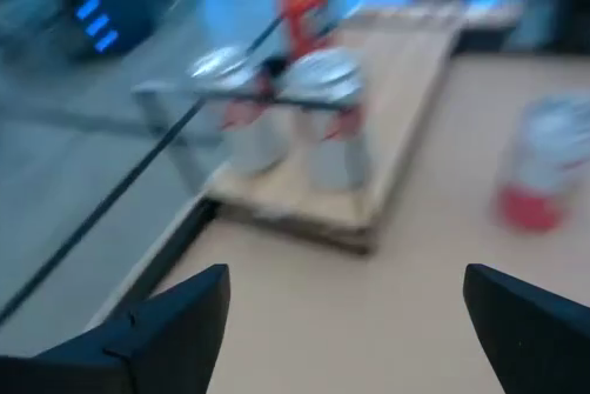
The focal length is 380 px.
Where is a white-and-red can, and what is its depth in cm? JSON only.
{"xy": [563, 125], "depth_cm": 28.9}
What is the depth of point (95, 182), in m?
1.842
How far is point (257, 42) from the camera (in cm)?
244.3
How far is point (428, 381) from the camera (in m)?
0.304
